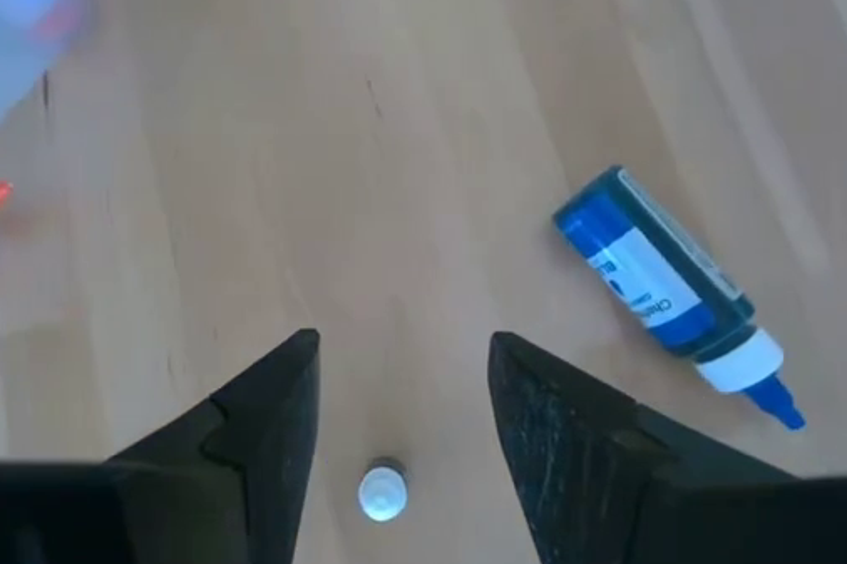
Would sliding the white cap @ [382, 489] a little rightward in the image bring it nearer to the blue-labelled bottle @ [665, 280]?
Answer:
yes
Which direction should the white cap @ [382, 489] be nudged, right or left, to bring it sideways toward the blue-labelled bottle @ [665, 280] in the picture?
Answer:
right
